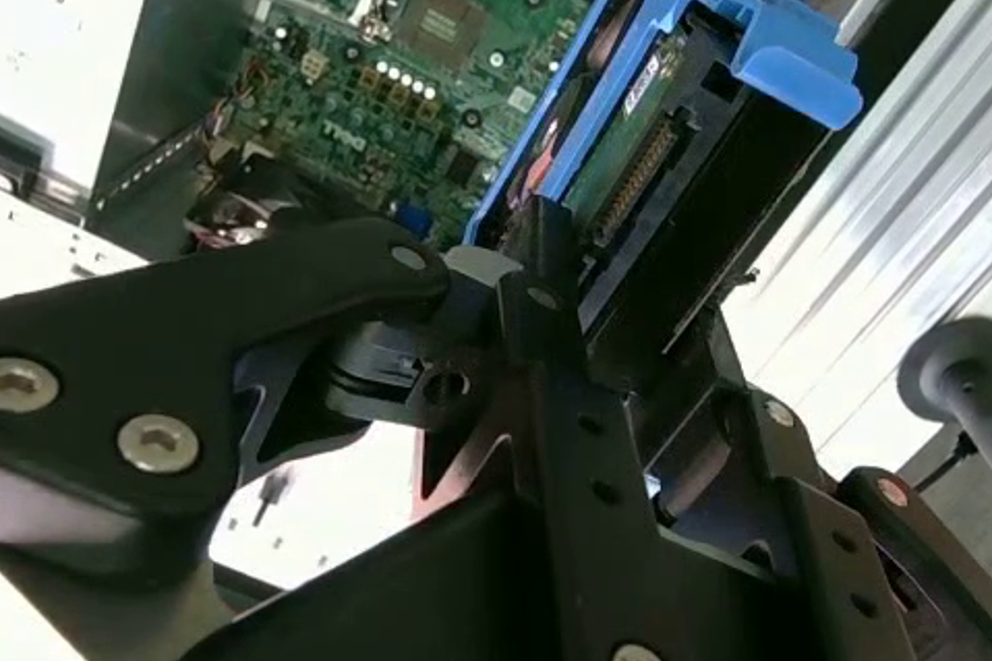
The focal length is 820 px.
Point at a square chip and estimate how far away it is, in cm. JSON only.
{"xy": [442, 23], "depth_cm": 44.4}
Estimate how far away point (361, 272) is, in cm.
10.3
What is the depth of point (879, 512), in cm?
11.2
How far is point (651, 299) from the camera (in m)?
0.140
